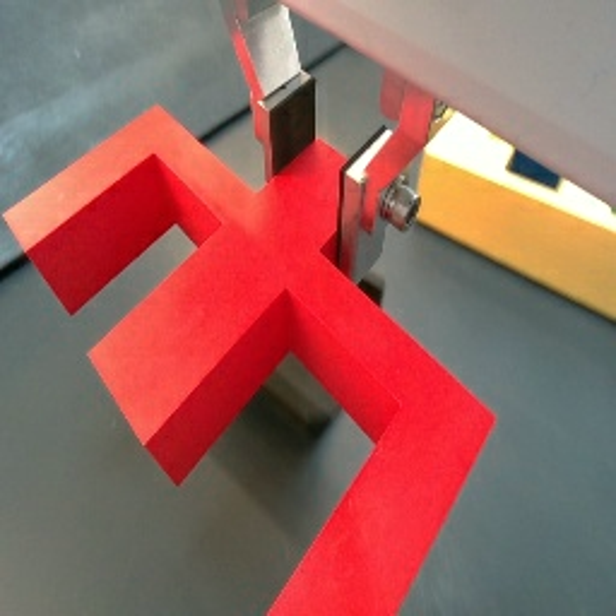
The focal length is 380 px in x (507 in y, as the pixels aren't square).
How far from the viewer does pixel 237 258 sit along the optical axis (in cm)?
13.2

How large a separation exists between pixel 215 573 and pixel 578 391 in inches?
9.47

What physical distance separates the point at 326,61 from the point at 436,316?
15.55 inches

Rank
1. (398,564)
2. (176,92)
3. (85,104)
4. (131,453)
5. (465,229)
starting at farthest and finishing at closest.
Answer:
(176,92)
(85,104)
(465,229)
(131,453)
(398,564)

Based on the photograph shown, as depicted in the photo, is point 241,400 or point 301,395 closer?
point 241,400

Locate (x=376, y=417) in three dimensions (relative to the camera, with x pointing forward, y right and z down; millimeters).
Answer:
(120, 24, 26)

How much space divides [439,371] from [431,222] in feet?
0.797

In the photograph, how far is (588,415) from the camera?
235 millimetres

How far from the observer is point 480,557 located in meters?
0.191

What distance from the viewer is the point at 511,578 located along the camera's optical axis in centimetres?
18.6

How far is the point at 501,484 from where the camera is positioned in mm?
212

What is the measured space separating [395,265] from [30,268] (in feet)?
0.999

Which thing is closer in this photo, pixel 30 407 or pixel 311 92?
pixel 311 92

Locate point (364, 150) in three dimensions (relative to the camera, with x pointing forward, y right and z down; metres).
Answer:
(0.121, 0.020, -0.038)

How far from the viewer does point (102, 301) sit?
0.289 meters

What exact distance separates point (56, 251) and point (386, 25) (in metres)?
0.136

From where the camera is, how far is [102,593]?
18.3 centimetres

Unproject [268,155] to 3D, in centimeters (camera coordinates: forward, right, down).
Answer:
(14.7, -1.3, -4.5)

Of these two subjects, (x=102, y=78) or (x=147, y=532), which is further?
(x=102, y=78)

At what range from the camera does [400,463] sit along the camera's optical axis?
0.099 metres

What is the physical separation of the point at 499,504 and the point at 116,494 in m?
0.213

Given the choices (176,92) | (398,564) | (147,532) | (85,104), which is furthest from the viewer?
(176,92)

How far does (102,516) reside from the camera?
203mm
